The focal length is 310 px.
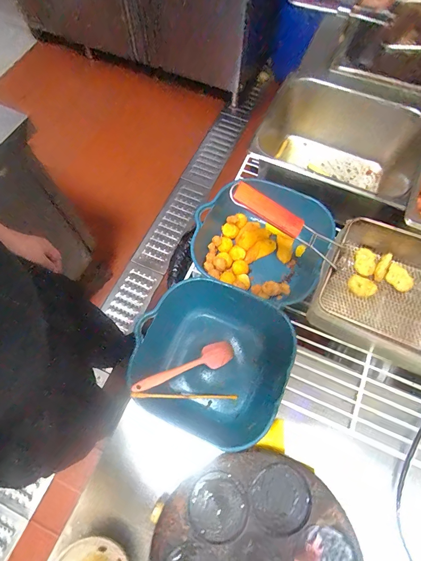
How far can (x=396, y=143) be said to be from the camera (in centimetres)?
109.5

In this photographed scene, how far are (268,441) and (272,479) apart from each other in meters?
0.061

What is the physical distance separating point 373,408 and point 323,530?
0.219 m

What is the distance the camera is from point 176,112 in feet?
3.462

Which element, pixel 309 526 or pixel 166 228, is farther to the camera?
pixel 166 228

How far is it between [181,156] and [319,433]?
1006 millimetres

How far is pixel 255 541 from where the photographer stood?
447 mm

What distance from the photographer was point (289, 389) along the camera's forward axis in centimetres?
58.4

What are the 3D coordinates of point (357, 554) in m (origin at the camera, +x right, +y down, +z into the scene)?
(0.212, 0.395, 0.443)

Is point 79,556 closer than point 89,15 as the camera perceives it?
Yes

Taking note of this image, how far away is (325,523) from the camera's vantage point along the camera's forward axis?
45.6 cm

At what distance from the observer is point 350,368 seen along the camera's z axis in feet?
1.944

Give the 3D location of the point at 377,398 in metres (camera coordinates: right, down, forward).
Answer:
(0.311, 0.220, 0.573)

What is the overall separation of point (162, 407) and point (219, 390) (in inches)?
4.34

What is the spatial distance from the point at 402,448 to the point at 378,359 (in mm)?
153

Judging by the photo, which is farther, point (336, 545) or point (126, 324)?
point (126, 324)

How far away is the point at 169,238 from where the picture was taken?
1621 mm

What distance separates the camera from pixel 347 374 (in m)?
0.589

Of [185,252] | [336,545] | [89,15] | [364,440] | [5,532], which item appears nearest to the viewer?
[336,545]

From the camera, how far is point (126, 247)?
1347 millimetres

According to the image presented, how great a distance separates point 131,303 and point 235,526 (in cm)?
116.9

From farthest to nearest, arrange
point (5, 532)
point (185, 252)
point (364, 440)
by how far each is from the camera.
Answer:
point (5, 532) → point (185, 252) → point (364, 440)

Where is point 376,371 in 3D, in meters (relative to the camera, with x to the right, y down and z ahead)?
(0.319, 0.175, 0.591)
